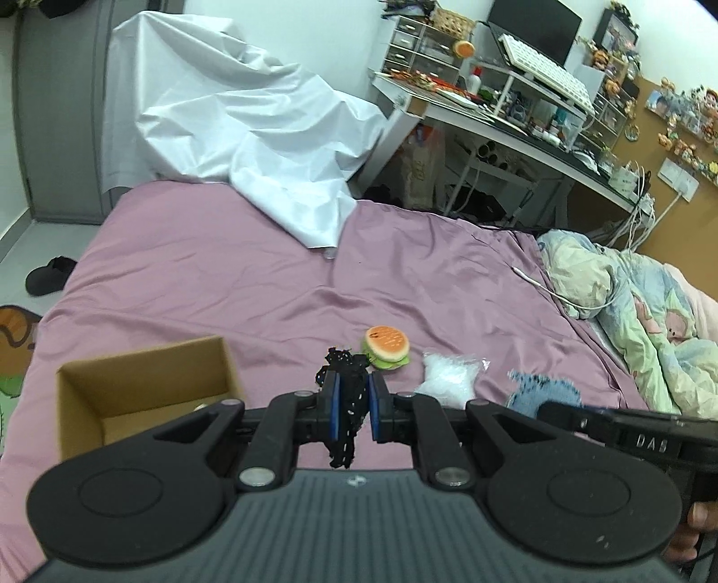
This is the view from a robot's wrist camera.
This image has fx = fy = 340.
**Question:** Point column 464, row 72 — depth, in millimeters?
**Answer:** about 786 mm

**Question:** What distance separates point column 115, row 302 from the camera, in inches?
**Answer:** about 13.4 in

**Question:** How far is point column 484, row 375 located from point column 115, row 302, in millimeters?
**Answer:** about 468 mm

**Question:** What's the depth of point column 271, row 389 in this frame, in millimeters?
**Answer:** about 329 mm

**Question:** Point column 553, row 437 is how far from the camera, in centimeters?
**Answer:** about 6.9 cm

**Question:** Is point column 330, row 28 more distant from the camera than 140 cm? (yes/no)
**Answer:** no

